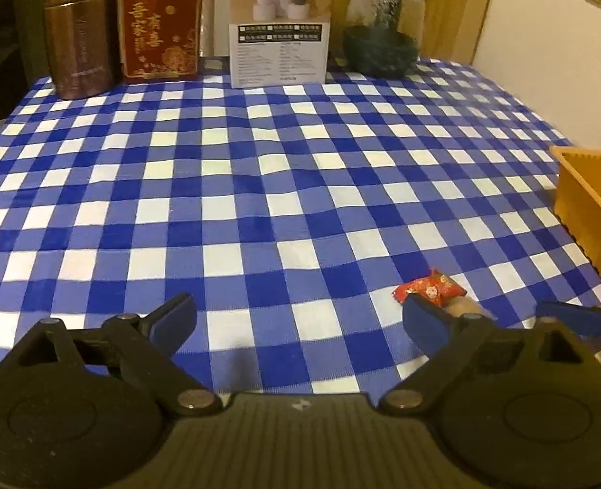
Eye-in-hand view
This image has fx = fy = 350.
Question: Figure out whether the spot at pixel <301, 307> or the spot at pixel <306, 204> is nearer the camera.
Answer: spot at pixel <301, 307>

Question: Measure how much further back the spot at pixel <258, 307> is relative to the spot at pixel <291, 384>. Give it in centimeters. Round it.
Answer: 3

Question: Distance from the spot at pixel <86, 124> to the spot at pixel <423, 193> in centimeters? Round it.
Answer: 39

Question: What is the depth value of the spot at pixel <423, 193> in centimeters? Round it.
Answer: 32

Question: What's the camera's distance to the spot at pixel <86, 124> in centimeters? Round it.
Answer: 35

Question: The spot at pixel <383, 200> is how far from the camera in centimeters? Round it.
Answer: 31

